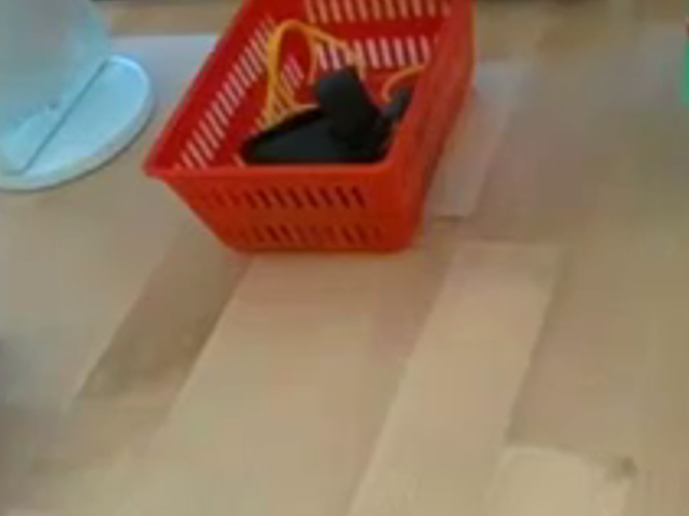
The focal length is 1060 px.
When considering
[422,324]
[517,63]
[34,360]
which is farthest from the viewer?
[517,63]

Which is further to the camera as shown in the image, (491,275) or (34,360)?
(34,360)

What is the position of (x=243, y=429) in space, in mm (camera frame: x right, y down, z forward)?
(-38, 67, 410)

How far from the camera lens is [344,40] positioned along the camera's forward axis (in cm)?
54.5

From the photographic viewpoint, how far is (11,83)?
1.788ft

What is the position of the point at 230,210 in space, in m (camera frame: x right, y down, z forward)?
(-0.047, -0.019, 0.455)

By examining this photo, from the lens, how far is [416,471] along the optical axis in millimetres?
370

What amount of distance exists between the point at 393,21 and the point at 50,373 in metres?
0.232

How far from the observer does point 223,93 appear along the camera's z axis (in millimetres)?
505

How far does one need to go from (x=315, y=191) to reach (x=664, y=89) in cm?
17.4

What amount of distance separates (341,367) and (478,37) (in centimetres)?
22.0

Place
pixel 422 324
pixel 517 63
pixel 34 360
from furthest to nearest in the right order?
pixel 517 63 → pixel 34 360 → pixel 422 324

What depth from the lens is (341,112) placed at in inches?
17.90

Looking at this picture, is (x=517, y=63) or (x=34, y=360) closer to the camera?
(x=34, y=360)

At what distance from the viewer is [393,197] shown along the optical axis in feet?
1.397

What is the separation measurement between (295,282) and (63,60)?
0.614ft

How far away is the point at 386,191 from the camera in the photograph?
1.383 ft

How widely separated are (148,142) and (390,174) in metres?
0.206

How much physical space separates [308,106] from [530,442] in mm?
236

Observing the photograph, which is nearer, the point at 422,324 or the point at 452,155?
the point at 422,324

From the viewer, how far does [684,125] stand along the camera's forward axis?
1.515ft

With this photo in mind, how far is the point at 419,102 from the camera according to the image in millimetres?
435

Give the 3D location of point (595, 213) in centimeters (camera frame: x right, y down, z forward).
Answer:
(10.5, -1.8, 43.8)
